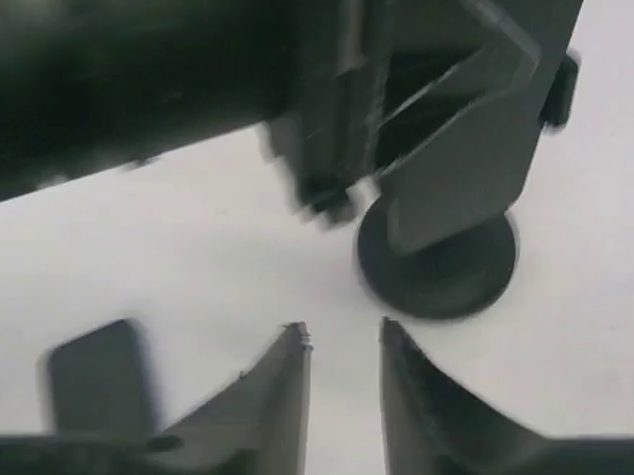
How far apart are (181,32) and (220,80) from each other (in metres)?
0.013

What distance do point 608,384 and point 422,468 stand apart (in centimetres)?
31.1

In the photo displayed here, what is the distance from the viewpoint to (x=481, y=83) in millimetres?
198

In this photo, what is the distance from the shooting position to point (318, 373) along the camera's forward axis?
14.22 inches

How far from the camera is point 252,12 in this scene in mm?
121

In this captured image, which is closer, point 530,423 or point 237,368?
point 530,423

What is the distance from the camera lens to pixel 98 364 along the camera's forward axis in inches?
15.17

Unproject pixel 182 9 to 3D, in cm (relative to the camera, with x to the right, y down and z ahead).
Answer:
(-2.7, -4.6, 11.8)

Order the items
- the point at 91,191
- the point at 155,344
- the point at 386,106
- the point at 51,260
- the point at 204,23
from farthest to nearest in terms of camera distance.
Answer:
the point at 91,191 > the point at 51,260 > the point at 155,344 > the point at 386,106 > the point at 204,23

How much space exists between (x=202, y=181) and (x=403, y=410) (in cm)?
40.4

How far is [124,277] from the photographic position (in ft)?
1.418

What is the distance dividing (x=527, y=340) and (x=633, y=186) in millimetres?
146

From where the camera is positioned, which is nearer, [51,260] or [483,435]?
[483,435]

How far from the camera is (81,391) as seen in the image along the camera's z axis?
37.6 centimetres

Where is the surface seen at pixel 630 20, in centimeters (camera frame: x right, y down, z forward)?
(27.4, -18.9, 48.5)

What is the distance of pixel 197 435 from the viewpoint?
7.9 centimetres

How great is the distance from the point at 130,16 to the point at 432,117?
0.377 feet

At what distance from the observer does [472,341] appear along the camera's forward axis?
1.159 feet

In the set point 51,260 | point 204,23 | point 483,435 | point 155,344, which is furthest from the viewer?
point 51,260

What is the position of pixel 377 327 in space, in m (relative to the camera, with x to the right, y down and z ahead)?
(0.041, 0.060, 0.371)

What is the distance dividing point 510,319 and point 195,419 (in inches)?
12.08

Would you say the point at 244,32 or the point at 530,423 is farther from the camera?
the point at 530,423

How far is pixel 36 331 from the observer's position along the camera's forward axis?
0.421m
